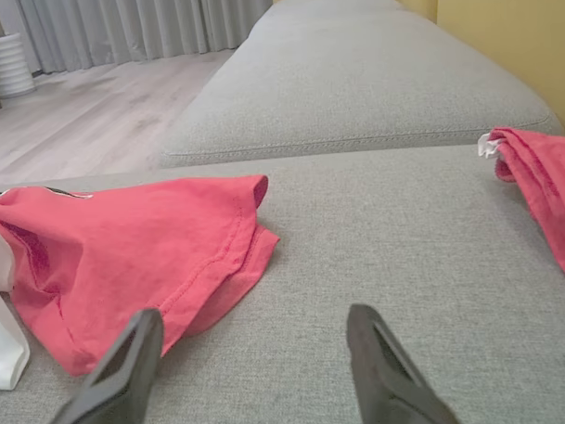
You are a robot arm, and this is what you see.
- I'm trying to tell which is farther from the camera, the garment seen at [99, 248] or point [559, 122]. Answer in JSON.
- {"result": "point [559, 122]"}
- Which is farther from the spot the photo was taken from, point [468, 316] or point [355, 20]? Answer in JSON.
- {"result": "point [355, 20]"}
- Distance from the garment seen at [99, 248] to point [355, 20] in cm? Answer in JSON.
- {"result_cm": 122.7}
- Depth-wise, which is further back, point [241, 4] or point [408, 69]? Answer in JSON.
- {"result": "point [241, 4]"}
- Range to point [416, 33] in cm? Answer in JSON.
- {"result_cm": 104.1}
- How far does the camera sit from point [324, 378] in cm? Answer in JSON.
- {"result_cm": 19.3}
